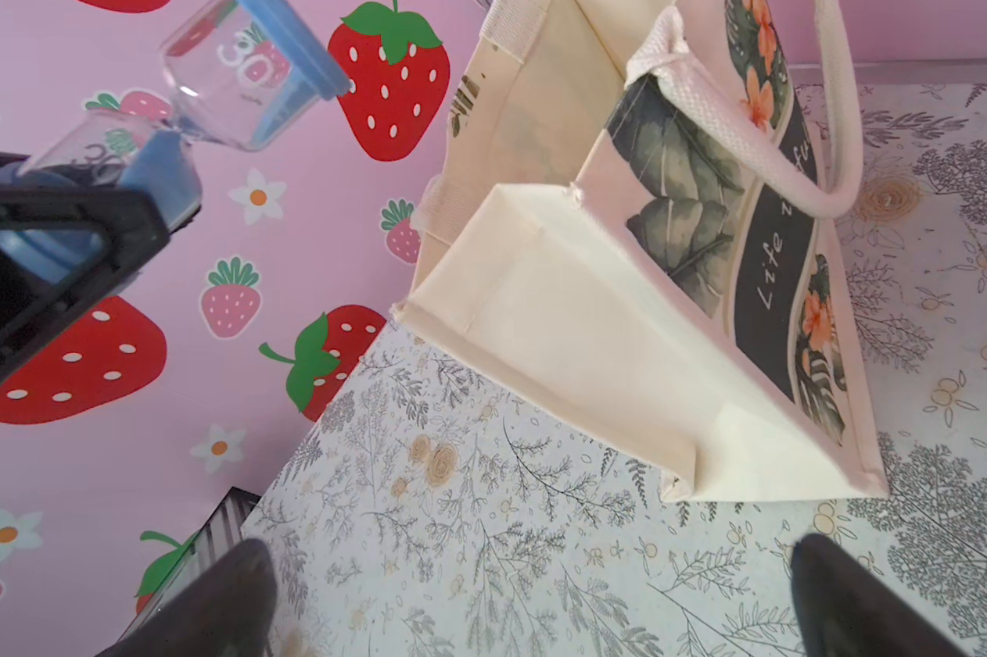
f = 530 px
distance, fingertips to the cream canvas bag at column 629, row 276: 4.6 inches
